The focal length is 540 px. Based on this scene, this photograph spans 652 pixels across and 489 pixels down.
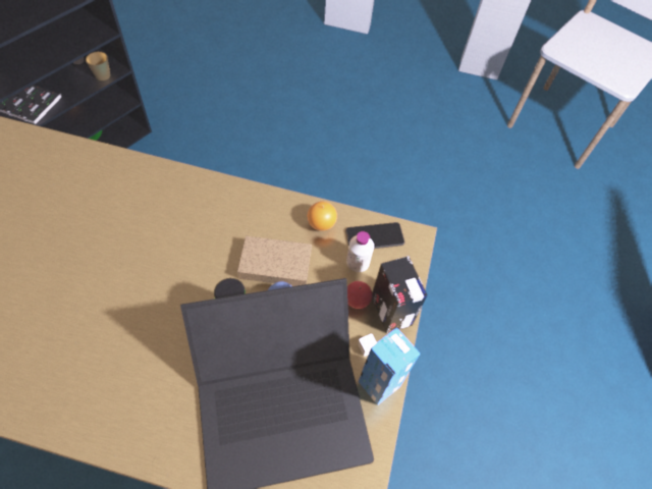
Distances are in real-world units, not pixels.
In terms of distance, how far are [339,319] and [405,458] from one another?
94.6 centimetres

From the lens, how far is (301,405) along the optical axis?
1126 mm

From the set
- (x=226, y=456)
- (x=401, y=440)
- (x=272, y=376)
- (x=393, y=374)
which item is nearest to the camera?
(x=393, y=374)

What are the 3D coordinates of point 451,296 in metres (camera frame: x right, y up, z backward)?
(0.511, -0.213, -2.182)

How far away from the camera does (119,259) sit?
4.251ft

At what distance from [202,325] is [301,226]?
0.413 meters

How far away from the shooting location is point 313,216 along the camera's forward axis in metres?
1.327

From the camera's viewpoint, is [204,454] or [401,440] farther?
[401,440]

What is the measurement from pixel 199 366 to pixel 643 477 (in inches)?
64.90

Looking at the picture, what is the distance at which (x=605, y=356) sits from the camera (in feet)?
6.850

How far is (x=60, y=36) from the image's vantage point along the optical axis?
2.048m

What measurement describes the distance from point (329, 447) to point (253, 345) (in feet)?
0.845

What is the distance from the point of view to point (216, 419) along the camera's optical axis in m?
1.102

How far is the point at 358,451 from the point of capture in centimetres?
108.6

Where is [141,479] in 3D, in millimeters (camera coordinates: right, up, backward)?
(-360, -457, -1046)

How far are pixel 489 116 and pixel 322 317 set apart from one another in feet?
6.539

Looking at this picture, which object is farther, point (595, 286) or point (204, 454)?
point (595, 286)

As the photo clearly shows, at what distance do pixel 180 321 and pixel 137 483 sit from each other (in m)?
0.852

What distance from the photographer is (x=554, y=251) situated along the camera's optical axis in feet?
7.647

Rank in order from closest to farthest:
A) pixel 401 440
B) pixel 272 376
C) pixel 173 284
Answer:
pixel 272 376 < pixel 173 284 < pixel 401 440

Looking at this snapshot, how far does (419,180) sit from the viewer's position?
249.0 centimetres

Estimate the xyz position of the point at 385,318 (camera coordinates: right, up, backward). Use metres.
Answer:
(0.135, -0.167, -1.214)

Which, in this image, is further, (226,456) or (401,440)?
(401,440)
